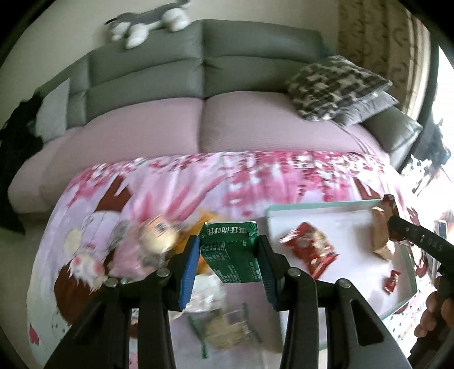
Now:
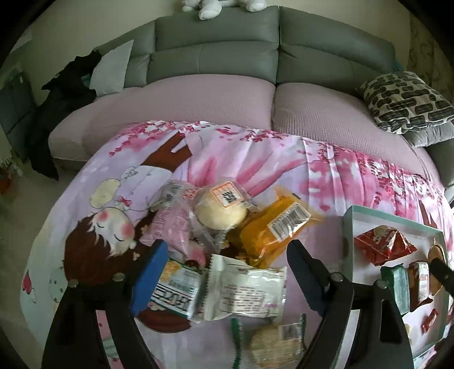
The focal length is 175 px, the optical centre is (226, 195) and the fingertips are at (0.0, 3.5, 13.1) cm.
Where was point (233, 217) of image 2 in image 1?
[167, 241]
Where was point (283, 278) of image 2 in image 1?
[217, 278]
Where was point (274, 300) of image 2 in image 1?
[215, 296]
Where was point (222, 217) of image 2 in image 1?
[158, 244]
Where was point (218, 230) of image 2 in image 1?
[158, 254]
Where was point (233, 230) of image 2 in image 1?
[170, 251]
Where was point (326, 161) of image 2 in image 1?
[246, 170]
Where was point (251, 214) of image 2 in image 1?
[182, 234]
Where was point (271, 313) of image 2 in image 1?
[216, 306]
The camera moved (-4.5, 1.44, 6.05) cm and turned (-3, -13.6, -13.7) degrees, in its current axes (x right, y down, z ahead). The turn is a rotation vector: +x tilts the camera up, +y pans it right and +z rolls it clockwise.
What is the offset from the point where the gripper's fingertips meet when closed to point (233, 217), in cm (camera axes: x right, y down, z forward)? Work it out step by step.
Match in image 1: (167, 241)
Lens distortion: too large to triangulate
Estimated depth ~ 17.7 cm
Right of the camera = (x - centre x) * depth / focal length = (233 - 226) * 17.7 / 175 = 0.7 cm
Down from the camera = (y - centre y) * depth / focal length = (217 - 195) * 17.7 / 175 = 2.2 cm
Offset = (right, down, depth) - fingertips = (0.7, 2.2, 17.7) - (0.0, 3.5, 13.1) = (0.7, -1.3, 4.6) cm
Would the fingertips close on that exact spot? no
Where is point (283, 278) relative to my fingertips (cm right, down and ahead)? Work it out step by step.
Match in image 1: (217, 278)
Lens distortion: too large to triangulate
Estimated depth ~ 15.7 cm
Right of the camera ~ 5.8 cm
Down from the camera ~ 8.5 cm
Offset = (right, down, depth) - fingertips = (5.8, 8.5, 15.7) - (0.0, 3.5, 13.1) = (5.8, 5.0, 2.6) cm
Would the fingertips close on that exact spot? no
